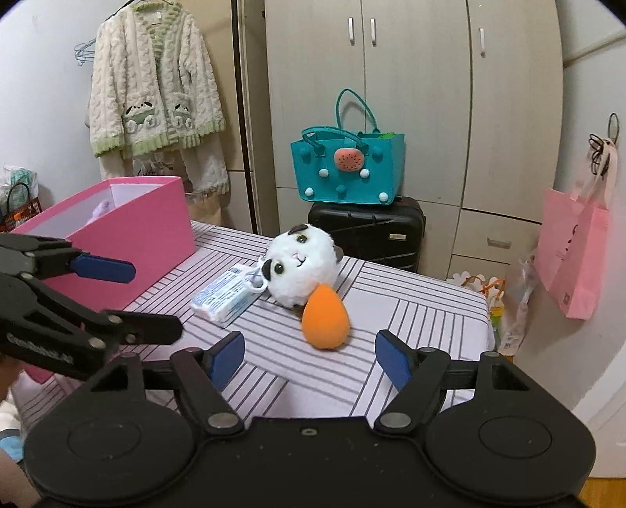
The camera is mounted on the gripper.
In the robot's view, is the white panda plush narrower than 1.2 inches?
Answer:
no
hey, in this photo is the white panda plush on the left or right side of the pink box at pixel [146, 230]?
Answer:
right
